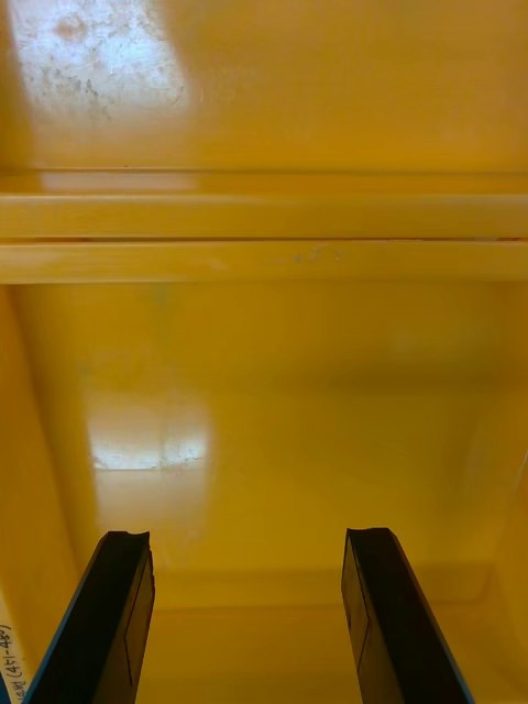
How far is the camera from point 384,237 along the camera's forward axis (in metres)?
0.15

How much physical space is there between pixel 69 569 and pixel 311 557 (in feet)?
0.55

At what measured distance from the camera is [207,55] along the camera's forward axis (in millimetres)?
184

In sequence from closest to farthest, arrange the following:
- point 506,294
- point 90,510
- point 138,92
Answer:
point 138,92
point 506,294
point 90,510

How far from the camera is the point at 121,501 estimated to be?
280 mm

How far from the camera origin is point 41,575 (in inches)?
10.26

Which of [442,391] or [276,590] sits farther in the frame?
[276,590]

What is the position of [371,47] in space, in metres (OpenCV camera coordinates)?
(0.051, -0.126, 0.184)

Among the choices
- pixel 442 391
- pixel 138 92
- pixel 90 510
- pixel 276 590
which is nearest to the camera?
pixel 138 92

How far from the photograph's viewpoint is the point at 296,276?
156 millimetres

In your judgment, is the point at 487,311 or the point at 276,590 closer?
the point at 487,311

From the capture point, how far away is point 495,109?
0.19 meters

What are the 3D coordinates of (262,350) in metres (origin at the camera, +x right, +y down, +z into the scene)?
(0.005, 0.005, 0.239)

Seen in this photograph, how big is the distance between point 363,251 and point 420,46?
4.13 inches

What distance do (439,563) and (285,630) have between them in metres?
0.12

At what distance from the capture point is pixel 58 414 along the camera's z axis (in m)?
0.25

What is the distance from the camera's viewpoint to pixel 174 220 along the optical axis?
0.15m

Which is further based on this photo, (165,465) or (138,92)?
(165,465)

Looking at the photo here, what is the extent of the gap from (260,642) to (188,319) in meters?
0.24

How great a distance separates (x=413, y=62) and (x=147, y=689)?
393 mm

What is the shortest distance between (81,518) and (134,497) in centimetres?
4.1

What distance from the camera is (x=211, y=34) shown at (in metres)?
0.18

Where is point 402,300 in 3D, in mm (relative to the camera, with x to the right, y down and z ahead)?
(79, -22, 230)
